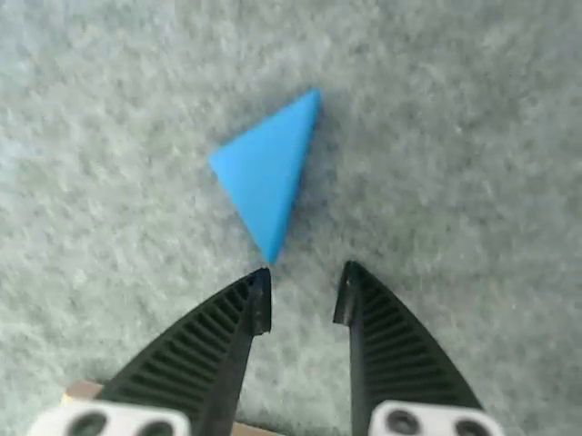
Between the blue triangle located at [267, 182] and point [457, 196], how far is it?
5.0 centimetres

Which is the closer of the two, the blue triangle located at [267, 182] or point [70, 331]?
the blue triangle located at [267, 182]

Give the depth of point [131, 342] relative to the camera.
14.0 centimetres

depth from camera for point [556, 190]
10.3 centimetres

How much distance separates the camera from point [517, 251]?
10.9 centimetres

Which sits in front relative to the camera, point [153, 316] or point [535, 286]?
point [535, 286]

